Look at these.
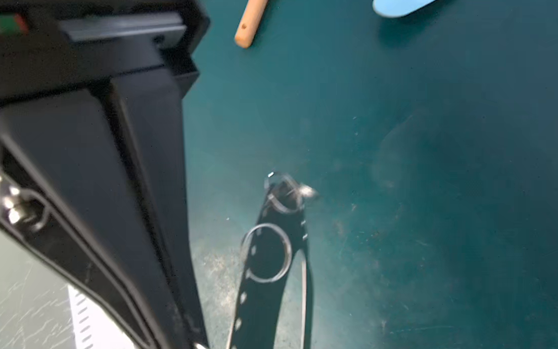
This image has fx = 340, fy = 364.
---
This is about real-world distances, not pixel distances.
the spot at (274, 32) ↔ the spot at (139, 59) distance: 38.6cm
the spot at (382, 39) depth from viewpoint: 38.8cm
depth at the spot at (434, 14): 37.7cm
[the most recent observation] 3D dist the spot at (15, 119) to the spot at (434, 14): 40.4cm
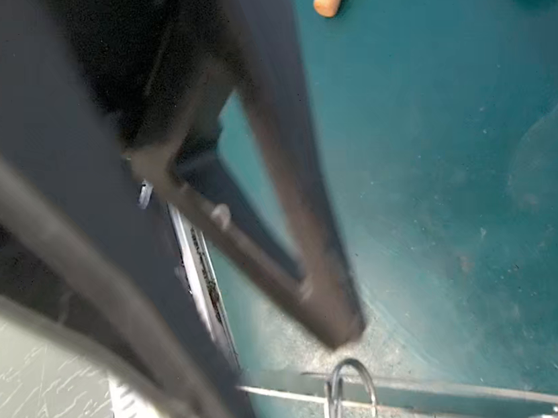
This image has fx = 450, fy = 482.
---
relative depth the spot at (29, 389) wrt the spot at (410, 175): 17.3cm
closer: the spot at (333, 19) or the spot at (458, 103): the spot at (458, 103)
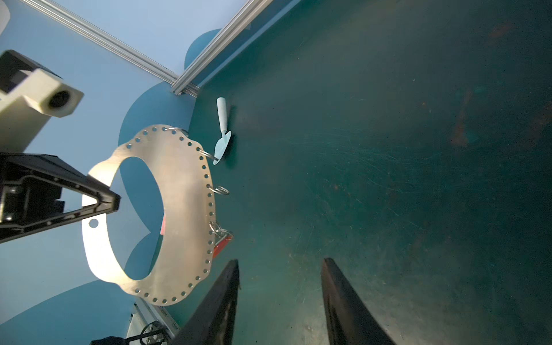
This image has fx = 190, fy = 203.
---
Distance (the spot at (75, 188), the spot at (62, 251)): 61.3cm
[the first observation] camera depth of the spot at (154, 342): 9.1cm
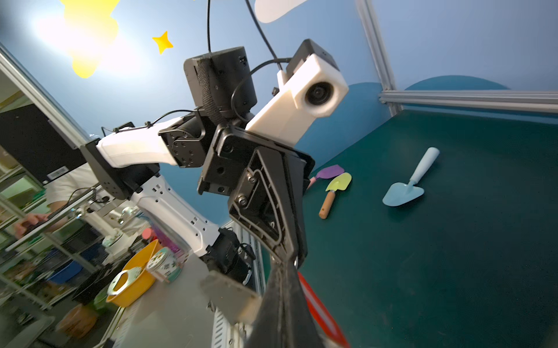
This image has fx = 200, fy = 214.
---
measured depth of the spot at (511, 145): 43.1cm
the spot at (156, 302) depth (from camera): 64.0cm
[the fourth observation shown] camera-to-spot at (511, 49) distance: 42.5cm
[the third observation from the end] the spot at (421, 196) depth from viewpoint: 33.5cm
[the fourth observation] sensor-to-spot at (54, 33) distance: 54.9cm
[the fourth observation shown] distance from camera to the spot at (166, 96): 65.1cm
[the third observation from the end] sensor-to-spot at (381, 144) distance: 36.6cm
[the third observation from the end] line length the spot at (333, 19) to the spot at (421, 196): 19.2cm
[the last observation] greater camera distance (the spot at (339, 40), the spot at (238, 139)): the spot at (339, 40)
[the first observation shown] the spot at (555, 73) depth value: 32.2cm
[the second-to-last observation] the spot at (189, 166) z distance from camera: 20.4cm
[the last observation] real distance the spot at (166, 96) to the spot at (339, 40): 63.5cm
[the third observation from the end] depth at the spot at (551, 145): 29.4cm
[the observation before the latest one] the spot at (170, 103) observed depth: 79.9cm
